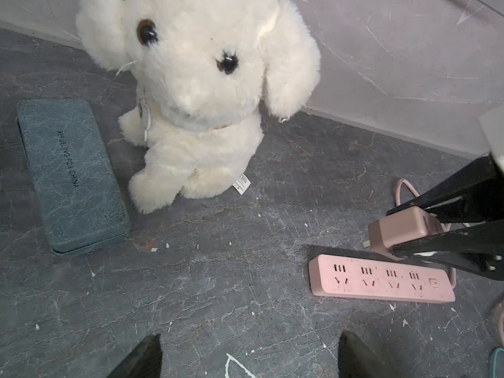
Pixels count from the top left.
**Question:** To get the pink power strip out of the picture by the longest sideways route, do I slide it left or right?
A: right B: left
**Answer:** B

**Question:** Would the pink power strip get closer to the centre if the camera's view shifted left?
A: yes B: no
**Answer:** B

